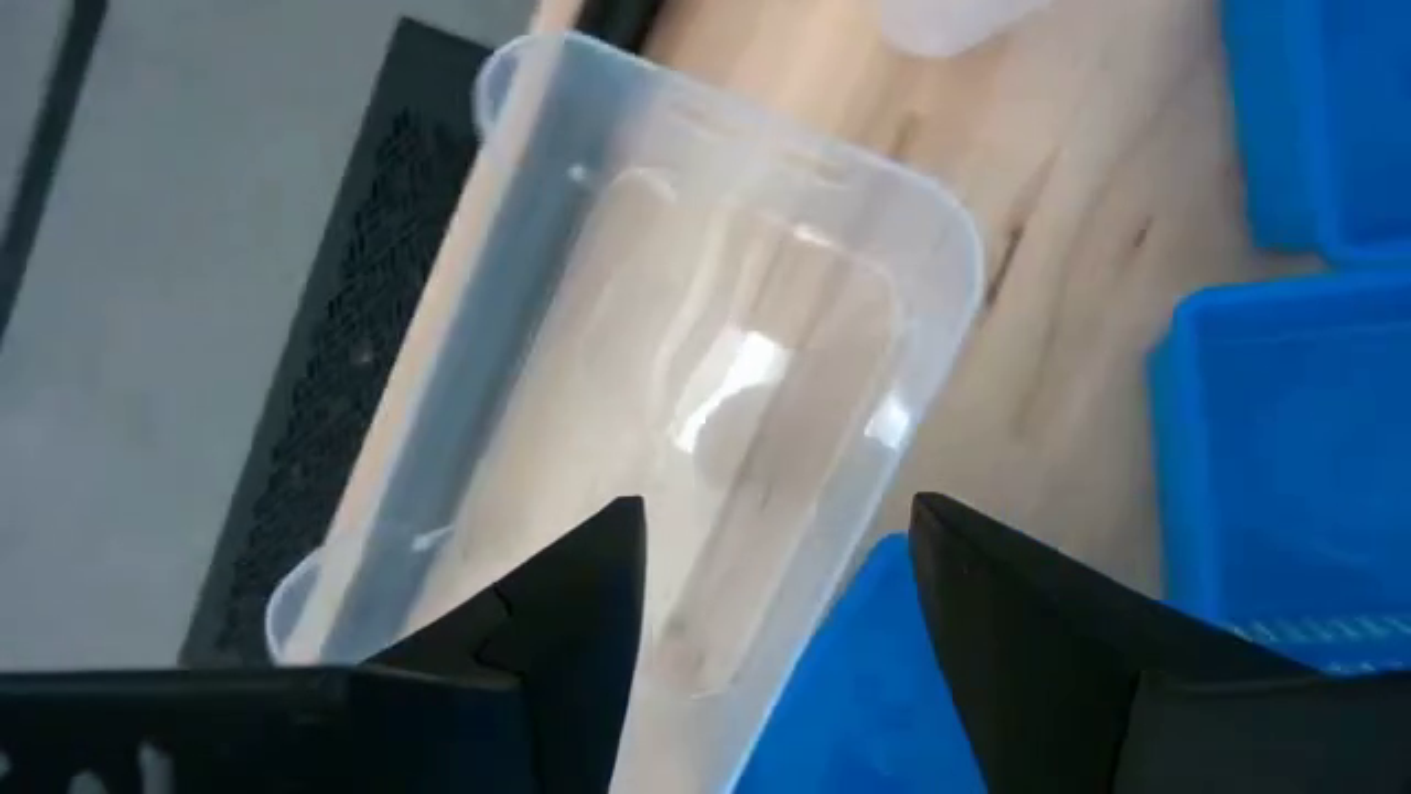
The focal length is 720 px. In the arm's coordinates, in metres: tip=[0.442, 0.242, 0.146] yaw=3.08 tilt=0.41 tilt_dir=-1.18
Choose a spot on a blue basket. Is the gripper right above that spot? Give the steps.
Blue basket: at (1282, 362)
Spot straight below the gripper: (819, 466)
Gap right in the image ≈ 0.144 m
Gap up in the image ≈ 0.034 m
Image right, in the arm's axes = (cos(yaw), sin(yaw)) = (cos(3.08), sin(3.08)) = (-0.998, 0.062)
Image up, in the arm's axes = (-sin(yaw), cos(yaw)) = (-0.062, -0.998)
Move = gap right · image right + gap up · image up = 0.144 · (-0.998, 0.062) + 0.034 · (-0.062, -0.998) = (-0.146, -0.025) m
New position = tip + move = (0.442, 0.242) + (-0.146, -0.025) = (0.296, 0.217) m
Length of the move = √((-0.146)² + (-0.025)²) = 0.148 m
Lined up (within 0.02 m)? 0.148 ≥ 0.02, so no
